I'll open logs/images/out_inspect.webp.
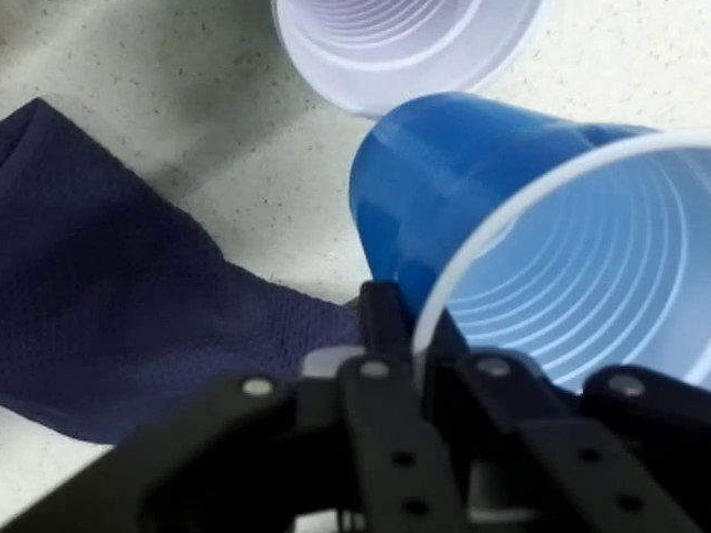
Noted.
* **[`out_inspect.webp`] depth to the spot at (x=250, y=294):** 42.8 cm.
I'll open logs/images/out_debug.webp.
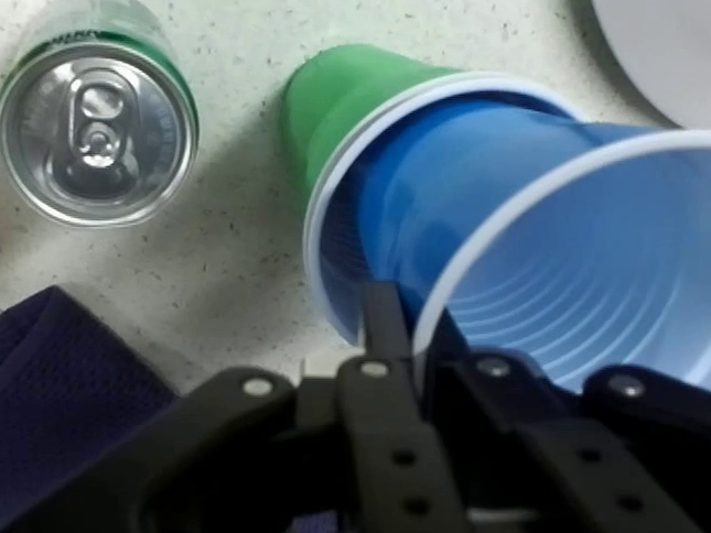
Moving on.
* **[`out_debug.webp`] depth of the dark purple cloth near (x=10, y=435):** 34.1 cm.
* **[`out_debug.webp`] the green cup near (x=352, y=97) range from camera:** 24.1 cm.
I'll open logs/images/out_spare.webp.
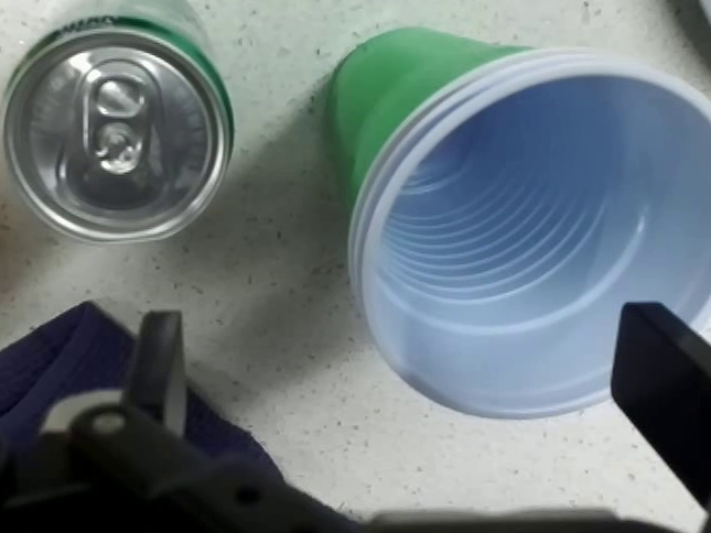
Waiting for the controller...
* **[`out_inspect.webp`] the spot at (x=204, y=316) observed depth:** 41.7 cm.
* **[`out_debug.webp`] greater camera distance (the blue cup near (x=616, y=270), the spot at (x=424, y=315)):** The blue cup near (x=616, y=270).
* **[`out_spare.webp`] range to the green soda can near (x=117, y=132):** 18.5 cm.
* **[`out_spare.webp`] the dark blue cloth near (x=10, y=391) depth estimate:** 31.2 cm.
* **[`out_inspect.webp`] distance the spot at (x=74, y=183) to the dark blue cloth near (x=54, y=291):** 6.2 cm.
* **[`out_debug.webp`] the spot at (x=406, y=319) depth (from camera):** 15.7 cm.
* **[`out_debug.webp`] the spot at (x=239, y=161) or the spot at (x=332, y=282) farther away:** The spot at (x=239, y=161).
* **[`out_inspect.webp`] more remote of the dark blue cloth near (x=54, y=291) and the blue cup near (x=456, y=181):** The dark blue cloth.
